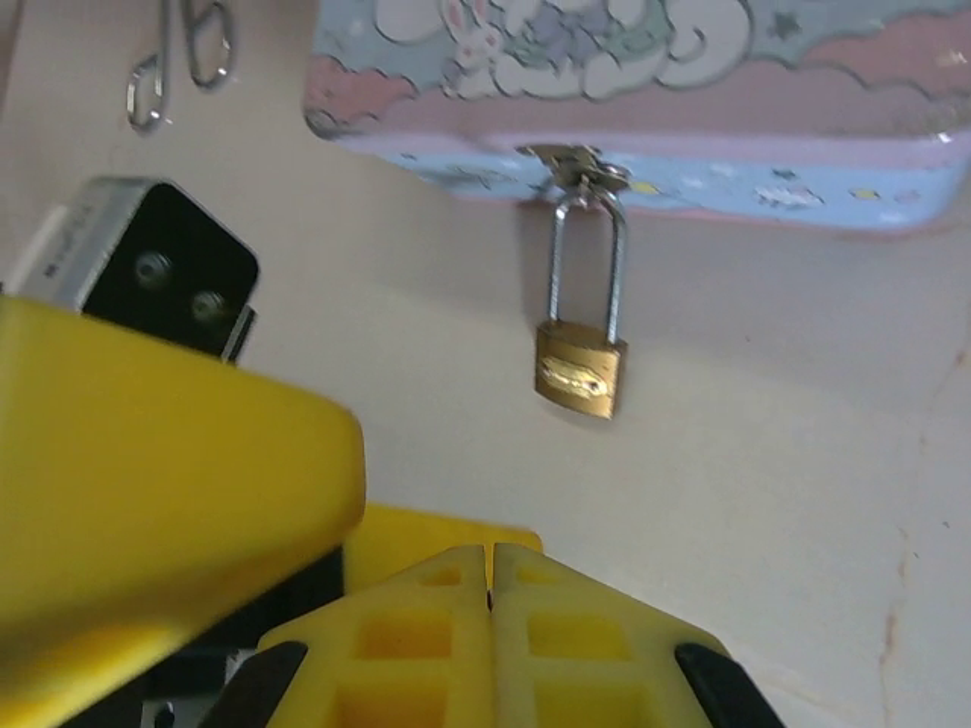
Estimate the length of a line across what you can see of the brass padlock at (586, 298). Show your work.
Physical span ~ 7.2 cm
Endpoints: (571, 409), (603, 186)
Span in pixels = sqrt((603 - 571)**2 + (409 - 186)**2) = 225 px
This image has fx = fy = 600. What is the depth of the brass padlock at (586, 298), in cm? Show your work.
Distance from the camera = focal length * physical span / span in pixels = 600 * 7.2 / 225 = 19.2 cm
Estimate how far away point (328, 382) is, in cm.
27.4
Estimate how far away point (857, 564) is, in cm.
16.3
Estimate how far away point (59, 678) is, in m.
0.055
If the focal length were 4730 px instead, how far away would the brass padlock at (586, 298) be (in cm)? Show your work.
Distance from the camera = focal length * physical span / span in pixels = 4730 * 7.2 / 225 = 151.4 cm
